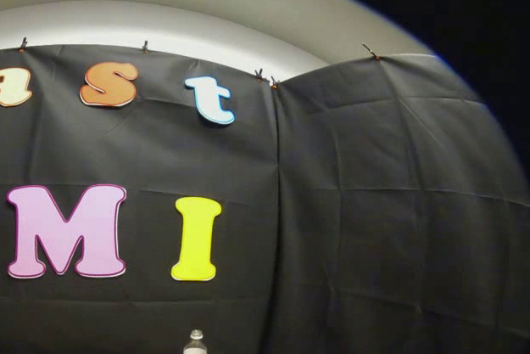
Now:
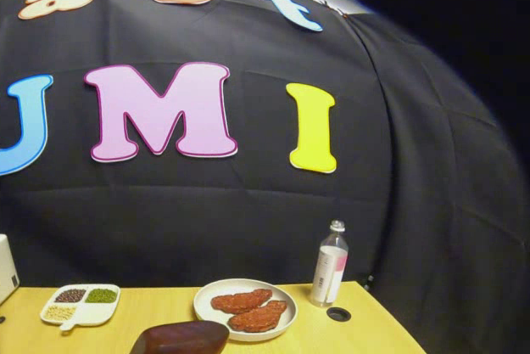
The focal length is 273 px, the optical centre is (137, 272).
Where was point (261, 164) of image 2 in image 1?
[146, 279]
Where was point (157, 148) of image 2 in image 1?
[59, 269]
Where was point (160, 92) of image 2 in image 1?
[66, 217]
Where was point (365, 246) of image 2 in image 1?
[251, 333]
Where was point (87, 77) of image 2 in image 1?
[9, 196]
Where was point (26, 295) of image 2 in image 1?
out of view
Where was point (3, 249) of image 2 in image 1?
out of view
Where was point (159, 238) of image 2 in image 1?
[61, 339]
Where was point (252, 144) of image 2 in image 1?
[139, 262]
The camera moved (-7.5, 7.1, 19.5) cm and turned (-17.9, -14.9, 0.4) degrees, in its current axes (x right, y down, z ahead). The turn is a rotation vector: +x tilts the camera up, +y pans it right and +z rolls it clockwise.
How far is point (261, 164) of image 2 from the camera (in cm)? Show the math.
Same point in image 1: (146, 279)
Lens distortion: too large to triangulate
Estimated depth ≈ 60.2 cm
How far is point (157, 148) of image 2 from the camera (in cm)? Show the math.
Same point in image 1: (59, 269)
Lens distortion: too large to triangulate
Estimated depth ≈ 60.1 cm
